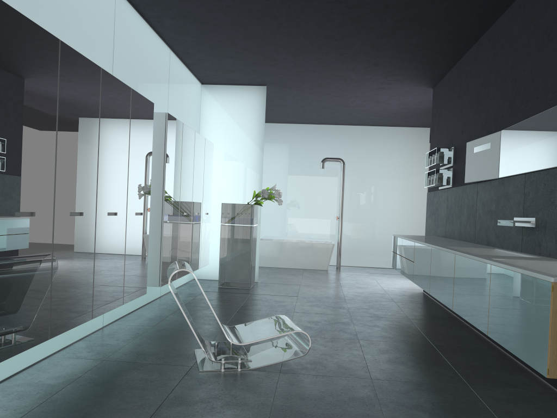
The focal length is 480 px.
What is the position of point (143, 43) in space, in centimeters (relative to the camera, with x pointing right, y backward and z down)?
(-174, -625, -228)

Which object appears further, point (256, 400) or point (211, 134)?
point (211, 134)

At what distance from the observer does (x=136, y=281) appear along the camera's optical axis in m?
5.27

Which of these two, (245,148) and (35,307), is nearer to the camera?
(35,307)

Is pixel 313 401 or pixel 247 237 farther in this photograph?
pixel 247 237

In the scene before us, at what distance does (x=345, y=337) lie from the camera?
17.9 feet

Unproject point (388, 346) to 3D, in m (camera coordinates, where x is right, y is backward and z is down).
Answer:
(1.16, -5.11, 1.35)

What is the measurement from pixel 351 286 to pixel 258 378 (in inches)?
222

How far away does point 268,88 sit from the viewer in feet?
31.1

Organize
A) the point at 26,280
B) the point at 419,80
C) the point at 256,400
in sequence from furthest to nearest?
1. the point at 419,80
2. the point at 256,400
3. the point at 26,280

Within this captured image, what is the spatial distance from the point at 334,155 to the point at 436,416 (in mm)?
10061

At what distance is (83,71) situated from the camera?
390cm

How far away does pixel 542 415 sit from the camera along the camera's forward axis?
3466mm

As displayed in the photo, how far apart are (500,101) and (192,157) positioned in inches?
170

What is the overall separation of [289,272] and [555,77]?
24.6ft

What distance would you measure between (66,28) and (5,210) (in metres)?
2.16

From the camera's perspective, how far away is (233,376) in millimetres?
3987

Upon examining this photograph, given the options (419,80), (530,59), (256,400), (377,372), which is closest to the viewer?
(256,400)

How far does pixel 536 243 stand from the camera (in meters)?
4.46

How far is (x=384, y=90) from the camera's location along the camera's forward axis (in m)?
9.20

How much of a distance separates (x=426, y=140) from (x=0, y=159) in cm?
1142

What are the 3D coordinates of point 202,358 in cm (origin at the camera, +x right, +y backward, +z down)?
(-69, -438, 126)

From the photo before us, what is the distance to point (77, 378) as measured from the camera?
380 cm
